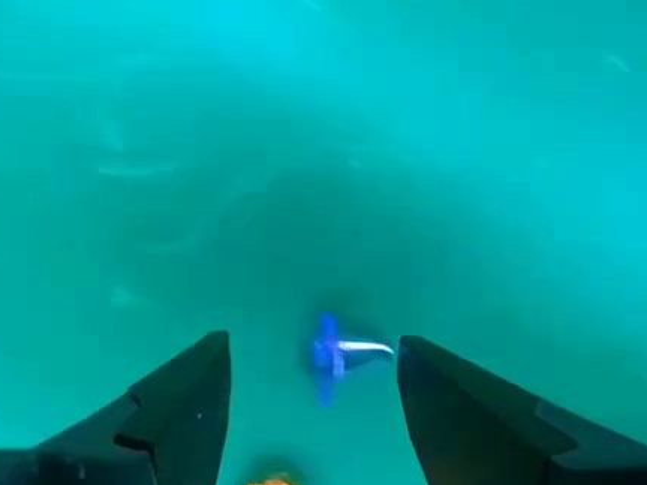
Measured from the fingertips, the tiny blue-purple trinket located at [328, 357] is 2 cm away.
